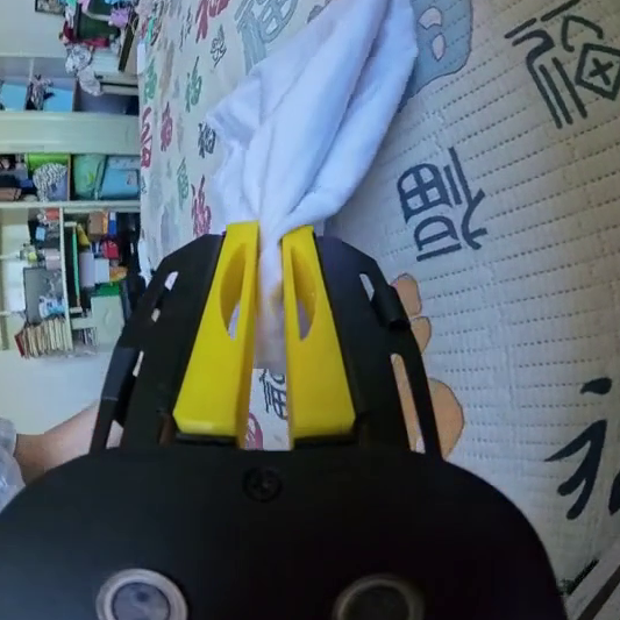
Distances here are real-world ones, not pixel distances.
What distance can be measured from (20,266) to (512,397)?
3193mm

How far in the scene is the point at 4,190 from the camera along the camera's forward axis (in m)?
1.598

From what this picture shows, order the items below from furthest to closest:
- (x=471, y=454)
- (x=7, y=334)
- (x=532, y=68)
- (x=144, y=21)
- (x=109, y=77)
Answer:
(x=7, y=334) → (x=109, y=77) → (x=144, y=21) → (x=471, y=454) → (x=532, y=68)

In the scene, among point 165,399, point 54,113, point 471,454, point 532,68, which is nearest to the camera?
point 165,399

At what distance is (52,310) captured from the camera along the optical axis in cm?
207.1

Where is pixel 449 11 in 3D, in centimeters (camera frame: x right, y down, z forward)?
(9.6, -17.7, 13.8)

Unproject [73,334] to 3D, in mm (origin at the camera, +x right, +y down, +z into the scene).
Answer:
(-1764, 270, 2102)

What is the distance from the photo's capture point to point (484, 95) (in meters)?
0.144

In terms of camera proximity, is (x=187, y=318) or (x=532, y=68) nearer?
(x=187, y=318)

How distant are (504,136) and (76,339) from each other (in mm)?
2758

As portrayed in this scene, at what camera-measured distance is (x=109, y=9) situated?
3.116ft

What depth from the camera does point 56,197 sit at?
184.1cm

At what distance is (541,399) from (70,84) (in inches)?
127.91

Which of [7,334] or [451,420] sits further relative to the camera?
[7,334]

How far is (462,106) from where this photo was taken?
0.156 metres

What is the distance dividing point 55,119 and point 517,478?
2973 millimetres

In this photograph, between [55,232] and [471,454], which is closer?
[471,454]

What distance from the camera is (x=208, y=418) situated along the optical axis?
0.064 metres

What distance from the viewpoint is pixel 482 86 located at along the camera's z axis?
5.64 inches

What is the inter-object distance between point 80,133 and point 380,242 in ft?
8.921

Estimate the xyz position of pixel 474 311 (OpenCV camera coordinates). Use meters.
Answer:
(0.097, 0.004, 0.184)

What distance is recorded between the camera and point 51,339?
1.969m

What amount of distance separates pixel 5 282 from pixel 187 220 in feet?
9.055
